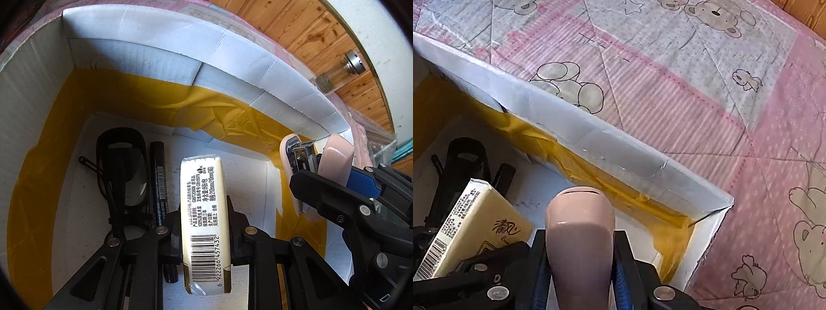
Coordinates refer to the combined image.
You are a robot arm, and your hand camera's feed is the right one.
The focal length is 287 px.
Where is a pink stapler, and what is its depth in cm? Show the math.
Location: (580, 259)
Edge pixels: (547, 254), (612, 255)
Size in the image = √((612 − 547)² + (255 − 254)²) = 65 px
Actual size ≈ 2.3 cm
Depth = focal length × actual size ÷ size in the image = 287 × 2.3 ÷ 65 = 10.2 cm
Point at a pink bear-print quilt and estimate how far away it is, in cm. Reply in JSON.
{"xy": [673, 44], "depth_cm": 28.5}
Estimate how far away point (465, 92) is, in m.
0.183
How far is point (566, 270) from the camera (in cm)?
9.7
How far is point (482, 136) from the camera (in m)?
0.245
